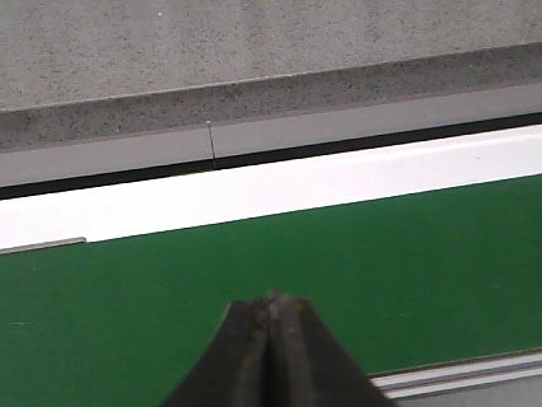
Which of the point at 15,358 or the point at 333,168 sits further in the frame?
the point at 333,168

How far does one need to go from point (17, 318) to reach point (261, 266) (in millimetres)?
158

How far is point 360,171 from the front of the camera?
1.992ft

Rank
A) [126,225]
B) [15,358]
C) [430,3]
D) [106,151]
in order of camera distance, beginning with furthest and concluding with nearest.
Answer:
[430,3] > [106,151] > [126,225] > [15,358]

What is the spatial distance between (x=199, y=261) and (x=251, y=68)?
23.4 centimetres

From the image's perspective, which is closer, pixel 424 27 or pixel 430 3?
pixel 424 27

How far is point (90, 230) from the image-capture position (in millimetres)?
565

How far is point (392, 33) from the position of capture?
0.621 meters

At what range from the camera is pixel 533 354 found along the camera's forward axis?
348mm

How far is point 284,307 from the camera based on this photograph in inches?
4.28

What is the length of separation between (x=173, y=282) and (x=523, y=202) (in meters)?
0.251

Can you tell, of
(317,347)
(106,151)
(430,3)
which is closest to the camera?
(317,347)

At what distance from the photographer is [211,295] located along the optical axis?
0.398 m

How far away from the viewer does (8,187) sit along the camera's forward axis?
0.616 meters

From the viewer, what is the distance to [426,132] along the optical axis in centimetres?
64.4

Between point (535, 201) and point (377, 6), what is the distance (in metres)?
0.321

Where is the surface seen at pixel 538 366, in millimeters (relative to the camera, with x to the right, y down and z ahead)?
(149, 91, 353)

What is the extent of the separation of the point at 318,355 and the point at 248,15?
640mm

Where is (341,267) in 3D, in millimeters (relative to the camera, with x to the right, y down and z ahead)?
(46, 42, 408)

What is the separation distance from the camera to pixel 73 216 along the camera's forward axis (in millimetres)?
584

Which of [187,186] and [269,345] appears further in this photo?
[187,186]

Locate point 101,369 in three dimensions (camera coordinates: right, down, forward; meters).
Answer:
(-0.097, 0.095, 0.359)
